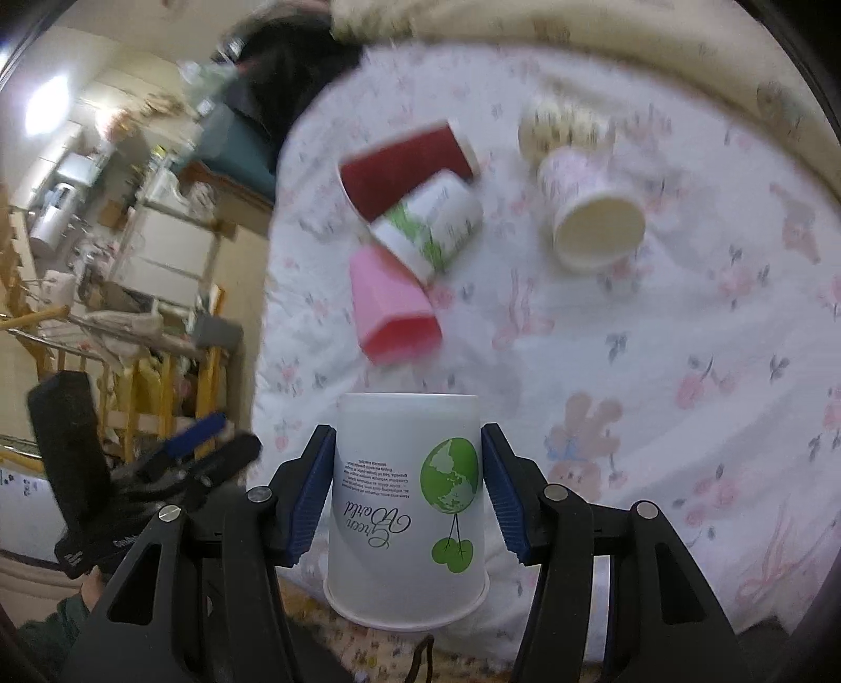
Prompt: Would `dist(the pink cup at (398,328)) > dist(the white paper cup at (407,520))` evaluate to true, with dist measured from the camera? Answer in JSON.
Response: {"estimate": "yes"}

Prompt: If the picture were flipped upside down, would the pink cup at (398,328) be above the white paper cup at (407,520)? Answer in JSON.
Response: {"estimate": "no"}

